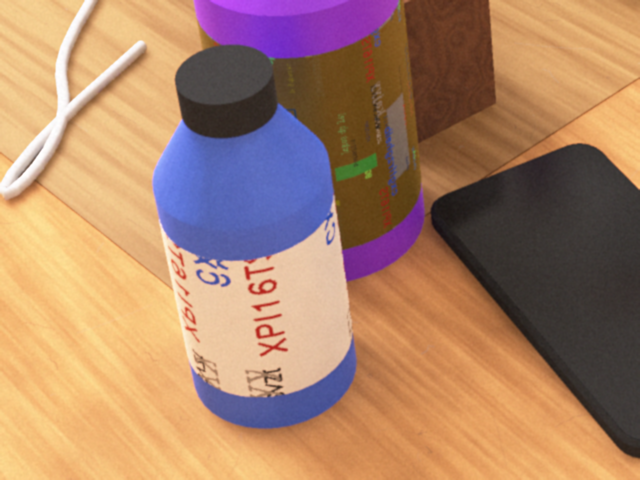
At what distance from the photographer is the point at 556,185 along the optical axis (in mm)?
769

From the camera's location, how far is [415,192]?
756mm

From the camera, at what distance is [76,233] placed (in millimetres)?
792

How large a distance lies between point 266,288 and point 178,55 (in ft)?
0.75

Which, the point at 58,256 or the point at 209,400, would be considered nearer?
the point at 209,400

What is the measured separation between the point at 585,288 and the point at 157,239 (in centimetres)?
16.2

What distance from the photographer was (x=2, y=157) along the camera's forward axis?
831 mm

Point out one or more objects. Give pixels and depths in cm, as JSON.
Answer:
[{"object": "bottle", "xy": [253, 246], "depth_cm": 65.1}]

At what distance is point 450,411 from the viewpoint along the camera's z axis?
70.2 centimetres

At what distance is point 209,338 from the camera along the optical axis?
68.3 cm

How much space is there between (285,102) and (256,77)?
0.06 meters

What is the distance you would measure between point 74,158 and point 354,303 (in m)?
0.14

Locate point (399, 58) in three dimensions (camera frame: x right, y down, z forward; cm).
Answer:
(2.7, -6.1, 71.5)

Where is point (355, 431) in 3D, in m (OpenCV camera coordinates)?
(0.012, 0.063, 0.700)

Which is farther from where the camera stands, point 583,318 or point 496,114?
point 496,114

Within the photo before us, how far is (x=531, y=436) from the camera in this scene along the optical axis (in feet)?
2.26

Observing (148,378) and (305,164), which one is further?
(148,378)

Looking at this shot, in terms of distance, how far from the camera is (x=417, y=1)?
2.522ft
